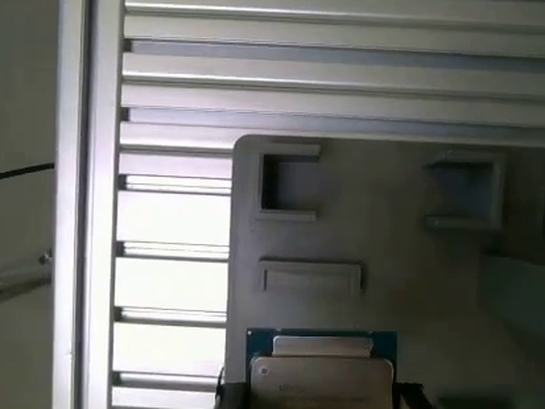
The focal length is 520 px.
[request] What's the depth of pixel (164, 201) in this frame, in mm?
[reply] Its depth is about 310 millimeters.
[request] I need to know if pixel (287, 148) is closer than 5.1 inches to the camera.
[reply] no
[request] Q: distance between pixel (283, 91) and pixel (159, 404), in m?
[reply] About 0.201 meters, straight-line.
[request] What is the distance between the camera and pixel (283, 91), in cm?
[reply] Its depth is about 30.8 centimeters.
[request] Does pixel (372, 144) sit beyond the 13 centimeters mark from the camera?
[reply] yes
